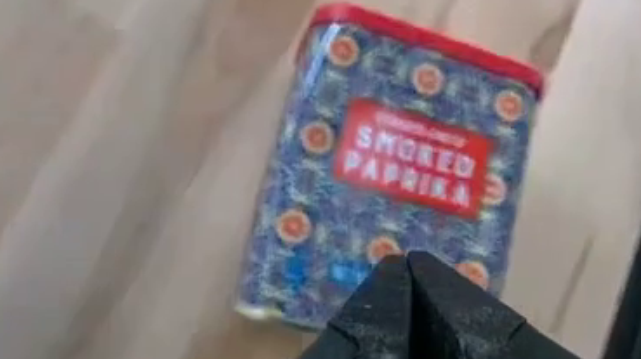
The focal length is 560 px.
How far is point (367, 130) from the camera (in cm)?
13.9
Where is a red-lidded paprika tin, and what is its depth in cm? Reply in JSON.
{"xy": [388, 174], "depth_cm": 13.9}
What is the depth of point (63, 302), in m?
0.15
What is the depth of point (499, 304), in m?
0.08
